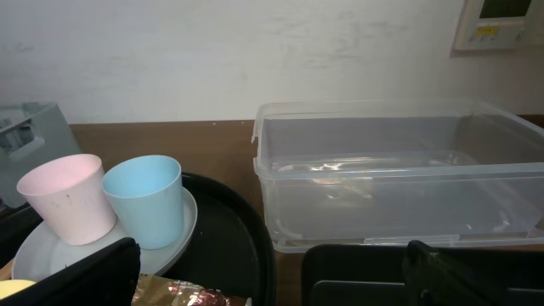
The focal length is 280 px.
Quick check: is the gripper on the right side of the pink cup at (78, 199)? Yes
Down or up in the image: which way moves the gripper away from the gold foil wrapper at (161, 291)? Up
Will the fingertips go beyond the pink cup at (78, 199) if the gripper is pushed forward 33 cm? Yes
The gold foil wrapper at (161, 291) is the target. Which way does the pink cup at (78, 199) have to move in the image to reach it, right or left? Right
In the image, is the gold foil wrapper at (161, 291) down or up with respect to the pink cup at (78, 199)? Down
